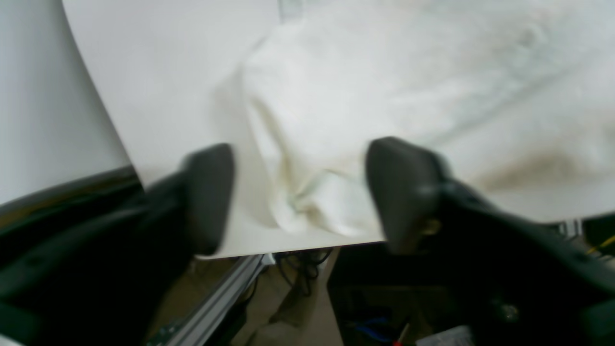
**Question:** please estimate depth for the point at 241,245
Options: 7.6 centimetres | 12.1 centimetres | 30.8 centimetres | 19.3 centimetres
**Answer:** 30.8 centimetres

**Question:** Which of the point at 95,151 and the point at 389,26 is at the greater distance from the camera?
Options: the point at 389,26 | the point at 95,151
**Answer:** the point at 95,151

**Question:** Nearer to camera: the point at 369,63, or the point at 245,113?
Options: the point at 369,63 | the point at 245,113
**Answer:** the point at 369,63

